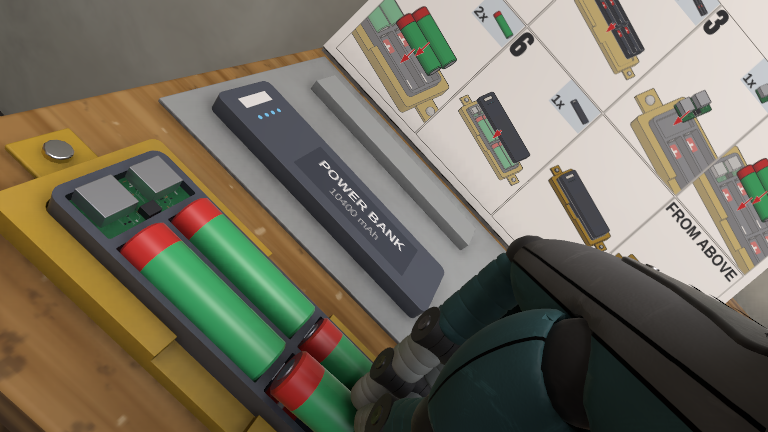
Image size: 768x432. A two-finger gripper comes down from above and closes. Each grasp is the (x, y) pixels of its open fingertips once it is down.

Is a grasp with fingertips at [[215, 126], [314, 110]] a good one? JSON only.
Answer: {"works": false, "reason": "off_balance"}

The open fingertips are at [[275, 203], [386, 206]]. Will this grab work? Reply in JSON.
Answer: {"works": true}

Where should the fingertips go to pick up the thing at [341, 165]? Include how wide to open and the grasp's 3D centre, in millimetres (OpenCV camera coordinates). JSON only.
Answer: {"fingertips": [[281, 215], [367, 180]], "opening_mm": 84, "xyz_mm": [-33, -12, 250]}

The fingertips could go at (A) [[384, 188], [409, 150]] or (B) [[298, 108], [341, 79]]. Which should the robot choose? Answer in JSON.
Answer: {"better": "A", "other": "off_balance"}

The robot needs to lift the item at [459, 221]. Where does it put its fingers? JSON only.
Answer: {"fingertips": [[371, 172], [408, 150]]}

